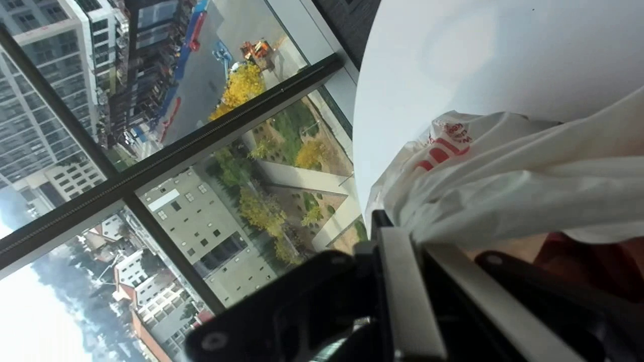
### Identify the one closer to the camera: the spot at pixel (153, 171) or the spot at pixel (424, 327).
The spot at pixel (424, 327).

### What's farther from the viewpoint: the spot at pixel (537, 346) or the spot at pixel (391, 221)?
The spot at pixel (391, 221).

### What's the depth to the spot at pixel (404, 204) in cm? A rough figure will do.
16 cm.

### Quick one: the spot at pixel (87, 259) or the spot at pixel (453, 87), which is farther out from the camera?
The spot at pixel (87, 259).

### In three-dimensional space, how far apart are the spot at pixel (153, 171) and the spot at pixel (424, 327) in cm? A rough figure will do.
108 cm.

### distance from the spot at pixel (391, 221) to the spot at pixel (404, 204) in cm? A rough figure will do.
1 cm.

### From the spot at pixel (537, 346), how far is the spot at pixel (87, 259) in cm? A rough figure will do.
119 cm.

